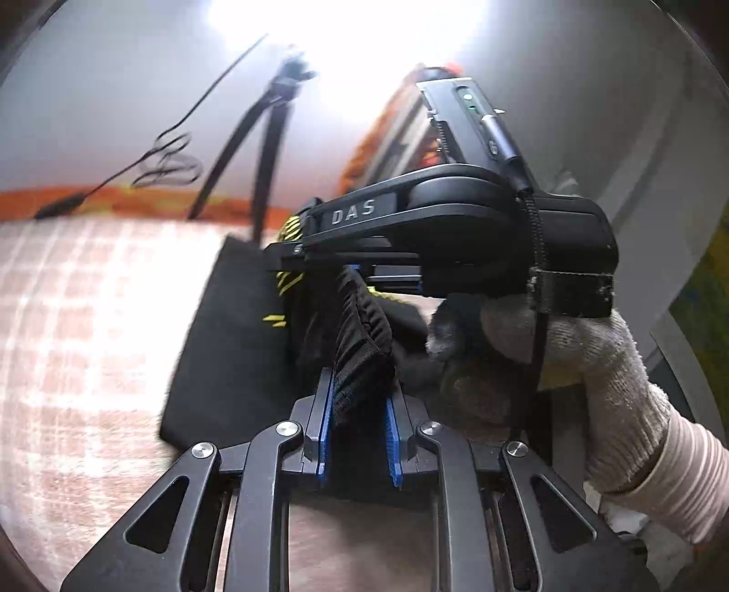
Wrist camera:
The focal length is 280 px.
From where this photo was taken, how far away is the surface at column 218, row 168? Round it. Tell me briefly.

From the lens, the surface at column 218, row 168 is about 25cm away.

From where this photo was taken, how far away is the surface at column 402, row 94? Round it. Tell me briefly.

From the lens, the surface at column 402, row 94 is about 31cm away.

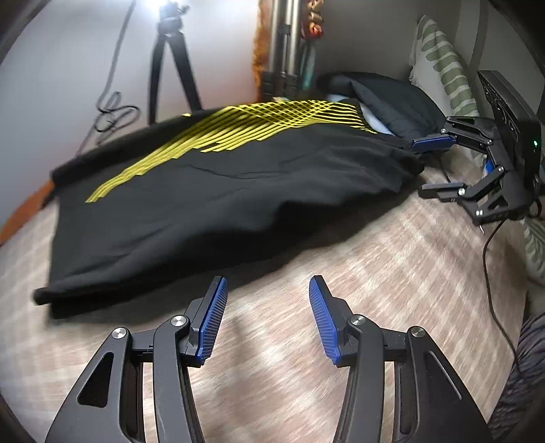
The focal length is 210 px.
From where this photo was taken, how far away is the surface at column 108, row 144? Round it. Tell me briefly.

From the lens, the surface at column 108, row 144 is about 19cm away.

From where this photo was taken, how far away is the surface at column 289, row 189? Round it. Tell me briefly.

From the lens, the surface at column 289, row 189 is about 15cm away.

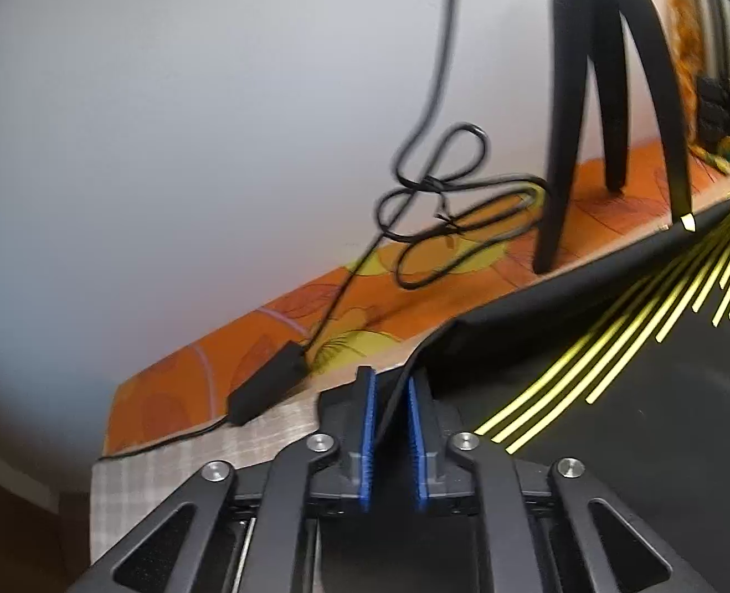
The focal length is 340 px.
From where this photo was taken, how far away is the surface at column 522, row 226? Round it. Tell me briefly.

From the lens, the surface at column 522, row 226 is about 20cm away.

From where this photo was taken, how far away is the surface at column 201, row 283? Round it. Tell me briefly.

From the lens, the surface at column 201, row 283 is about 24cm away.

